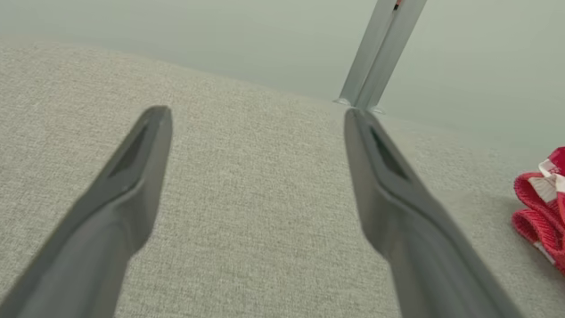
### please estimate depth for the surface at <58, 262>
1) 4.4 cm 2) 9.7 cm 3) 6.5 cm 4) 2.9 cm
3

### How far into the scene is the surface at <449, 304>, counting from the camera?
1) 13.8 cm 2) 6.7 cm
2

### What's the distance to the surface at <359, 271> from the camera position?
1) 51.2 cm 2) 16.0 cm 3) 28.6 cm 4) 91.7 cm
3

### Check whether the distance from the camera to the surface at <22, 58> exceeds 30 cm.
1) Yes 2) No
1

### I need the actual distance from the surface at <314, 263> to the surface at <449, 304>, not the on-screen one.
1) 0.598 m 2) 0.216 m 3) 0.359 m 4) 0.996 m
2

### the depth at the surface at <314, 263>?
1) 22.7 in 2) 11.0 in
2

